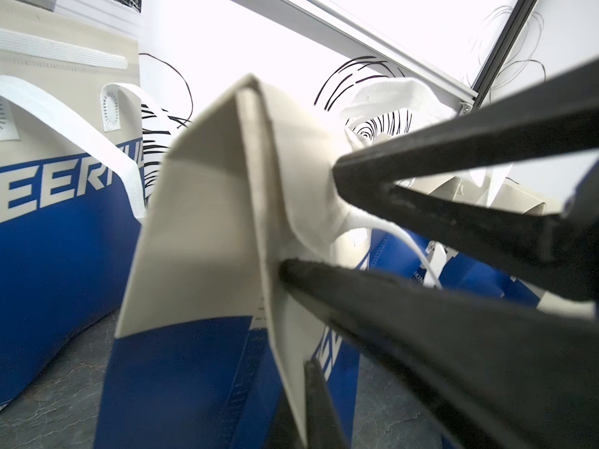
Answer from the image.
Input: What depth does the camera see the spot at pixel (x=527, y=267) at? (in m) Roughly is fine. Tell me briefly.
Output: Approximately 0.07 m.
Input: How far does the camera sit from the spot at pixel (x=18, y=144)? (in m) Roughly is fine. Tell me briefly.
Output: Looks like 0.16 m.
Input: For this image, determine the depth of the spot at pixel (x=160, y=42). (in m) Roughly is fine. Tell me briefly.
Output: 0.41 m, roughly.
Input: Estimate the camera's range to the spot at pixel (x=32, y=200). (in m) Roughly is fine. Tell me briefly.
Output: Maybe 0.17 m.
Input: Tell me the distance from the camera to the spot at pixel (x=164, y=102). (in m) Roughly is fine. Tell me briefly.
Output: Roughly 0.45 m.
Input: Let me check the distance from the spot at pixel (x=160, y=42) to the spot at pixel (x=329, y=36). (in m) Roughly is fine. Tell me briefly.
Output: ~0.31 m
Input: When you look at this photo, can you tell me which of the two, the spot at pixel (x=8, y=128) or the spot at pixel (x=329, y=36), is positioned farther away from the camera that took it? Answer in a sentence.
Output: The spot at pixel (x=329, y=36) lies farther out.
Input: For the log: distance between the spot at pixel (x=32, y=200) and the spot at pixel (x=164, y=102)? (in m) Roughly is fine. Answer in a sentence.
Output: The distance is about 0.34 m.
